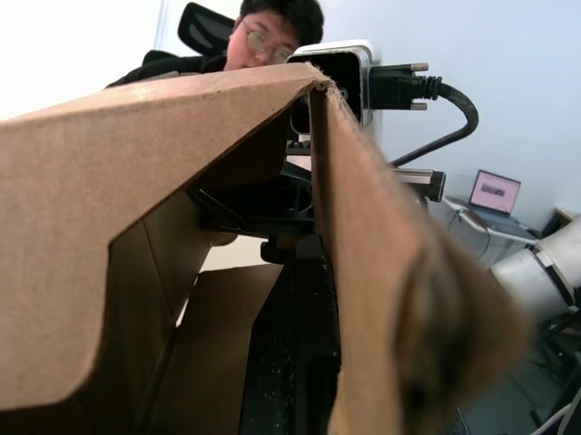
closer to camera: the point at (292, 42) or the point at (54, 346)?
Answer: point at (54, 346)
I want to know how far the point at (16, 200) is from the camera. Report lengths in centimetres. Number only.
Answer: 6
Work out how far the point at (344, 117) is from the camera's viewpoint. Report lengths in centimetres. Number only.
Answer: 6
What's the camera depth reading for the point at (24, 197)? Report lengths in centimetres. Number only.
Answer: 6
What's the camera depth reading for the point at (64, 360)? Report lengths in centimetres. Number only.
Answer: 7
